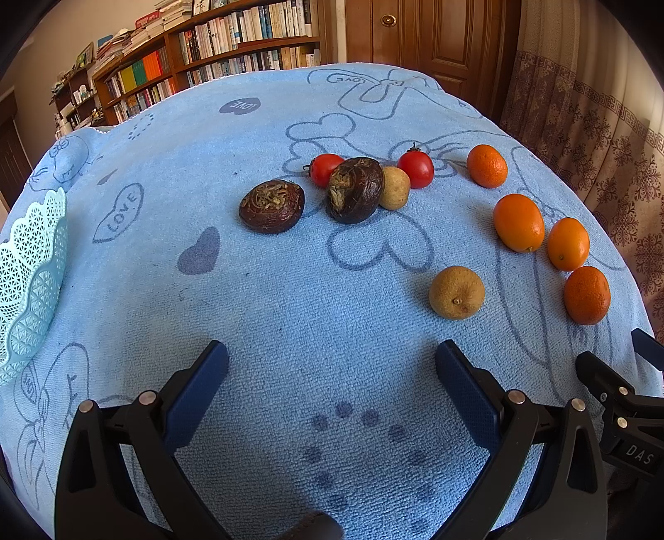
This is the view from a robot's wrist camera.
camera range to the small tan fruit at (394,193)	5.8 inches
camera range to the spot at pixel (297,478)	2.9 inches
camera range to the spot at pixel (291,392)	3.9 inches
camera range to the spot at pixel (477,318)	4.5 inches
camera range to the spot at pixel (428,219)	6.1 inches
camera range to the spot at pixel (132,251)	5.9 inches
